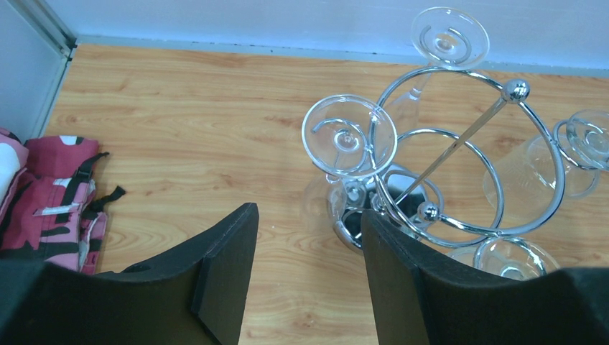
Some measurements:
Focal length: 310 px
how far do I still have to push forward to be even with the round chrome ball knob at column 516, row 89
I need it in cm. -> Around 6.3 cm forward.
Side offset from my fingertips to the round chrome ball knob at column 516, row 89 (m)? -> Approximately 0.112 m right.
